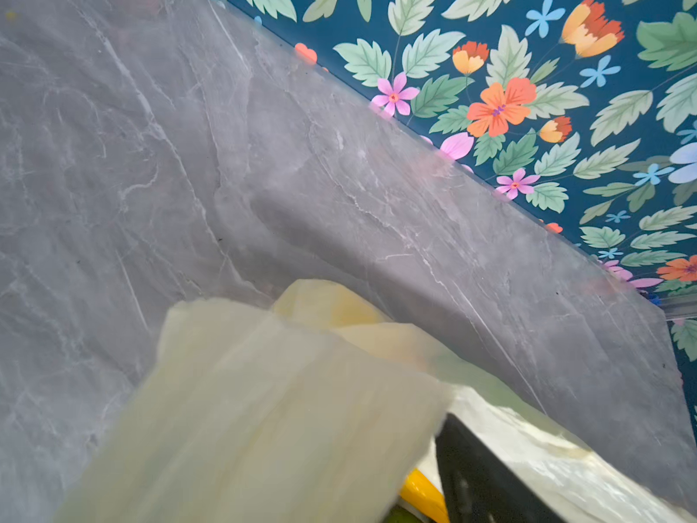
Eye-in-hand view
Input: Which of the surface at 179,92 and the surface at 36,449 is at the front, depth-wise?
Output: The surface at 36,449.
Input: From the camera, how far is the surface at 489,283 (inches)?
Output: About 16.2 inches.
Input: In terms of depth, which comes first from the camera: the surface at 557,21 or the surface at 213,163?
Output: The surface at 213,163.
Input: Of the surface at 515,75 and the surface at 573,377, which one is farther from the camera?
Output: The surface at 573,377.
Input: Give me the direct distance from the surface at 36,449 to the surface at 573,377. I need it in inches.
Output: About 22.6 inches.
